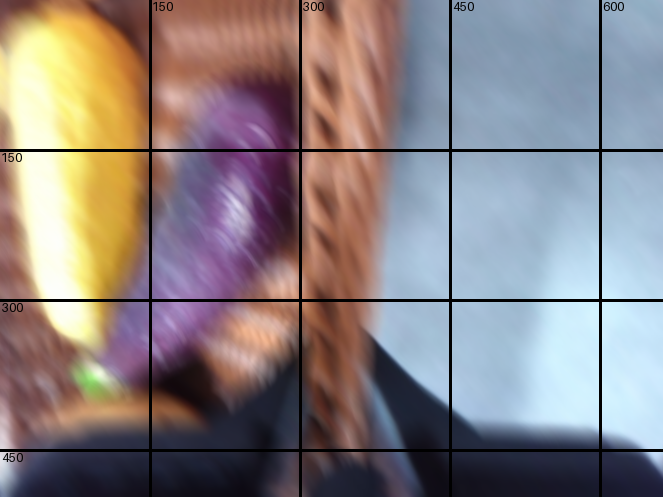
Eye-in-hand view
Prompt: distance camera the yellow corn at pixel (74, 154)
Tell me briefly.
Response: Roughly 6.3 inches.

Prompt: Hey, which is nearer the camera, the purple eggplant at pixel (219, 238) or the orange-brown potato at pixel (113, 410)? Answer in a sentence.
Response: That's the purple eggplant.

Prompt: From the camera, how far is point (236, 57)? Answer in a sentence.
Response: It's about 6.2 inches away.

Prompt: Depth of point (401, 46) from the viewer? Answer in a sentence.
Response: It's about 6.3 inches away.

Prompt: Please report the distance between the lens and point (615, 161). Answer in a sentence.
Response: The camera is 5.6 inches from point (615, 161).

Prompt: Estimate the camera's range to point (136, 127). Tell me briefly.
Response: Looks like 6.8 inches.

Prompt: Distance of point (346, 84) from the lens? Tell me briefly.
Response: Looks like 3.3 inches.

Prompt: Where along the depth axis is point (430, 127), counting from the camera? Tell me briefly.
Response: Around 6.4 inches.

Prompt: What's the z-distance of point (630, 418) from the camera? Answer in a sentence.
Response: It's roughly 6.4 inches from the lens.

